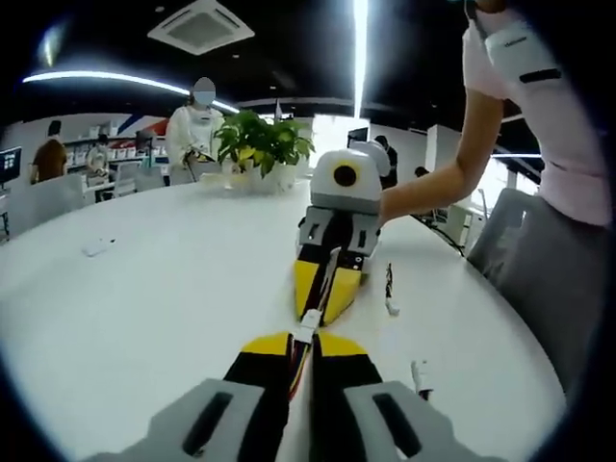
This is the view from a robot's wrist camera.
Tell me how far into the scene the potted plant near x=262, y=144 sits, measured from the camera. About 0.622 m
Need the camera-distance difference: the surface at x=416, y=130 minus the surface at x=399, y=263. About 4.315 m
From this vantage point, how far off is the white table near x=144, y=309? About 0.123 m
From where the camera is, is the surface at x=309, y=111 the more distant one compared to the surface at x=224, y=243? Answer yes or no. Yes
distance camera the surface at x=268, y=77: About 3.373 m
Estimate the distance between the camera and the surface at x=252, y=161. About 0.624 m
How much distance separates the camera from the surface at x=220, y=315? About 0.141 m
